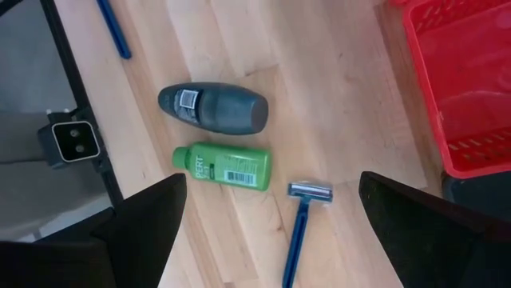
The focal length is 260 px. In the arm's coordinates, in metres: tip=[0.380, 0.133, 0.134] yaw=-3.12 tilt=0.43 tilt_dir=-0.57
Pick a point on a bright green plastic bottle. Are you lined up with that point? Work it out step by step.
Bright green plastic bottle: pixel (236, 166)
Going straight down, the gripper lands at: (319, 145)
Offset right in the picture ≈ -0.070 m
Offset up in the picture ≈ -0.018 m
Picture right, in the arm's axes = (cos(yaw), sin(yaw)) = (cos(-3.12), sin(-3.12)) = (-1.000, -0.022)
Picture up, in the arm's axes = (-sin(yaw), cos(yaw)) = (0.022, -1.000)
Move = offset right × picture right + offset up × picture up = -0.070 × (-1.000, -0.022) + (-0.018) × (0.022, -1.000) = (0.070, 0.020) m
New position = tip + move = (0.380, 0.133) + (0.070, 0.020) = (0.450, 0.153) m
Length of the move = √(0.070² + 0.020²) = 0.073 m
Lined up (within 0.02 m)? 0.073 ≥ 0.02, so no
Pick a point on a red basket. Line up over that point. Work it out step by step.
Red basket: pixel (458, 29)
Going straight down, the gripper lands at: (319, 145)
Offset right in the picture ≈ 0.099 m
Offset up in the picture ≈ 0.093 m
Picture right, in the arm's axes = (cos(yaw), sin(yaw)) = (cos(-3.12), sin(-3.12)) = (-1.000, -0.022)
Picture up, in the arm's axes = (-sin(yaw), cos(yaw)) = (0.022, -1.000)
Move = offset right × picture right + offset up × picture up = 0.099 × (-1.000, -0.022) + 0.093 × (0.022, -1.000) = (-0.097, -0.095) m
New position = tip + move = (0.380, 0.133) + (-0.097, -0.095) = (0.283, 0.038) m
Length of the move = √((-0.097)² + (-0.095)²) = 0.136 m
Lined up before moving (within 0.02 m)? 0.136 ≥ 0.02, so no
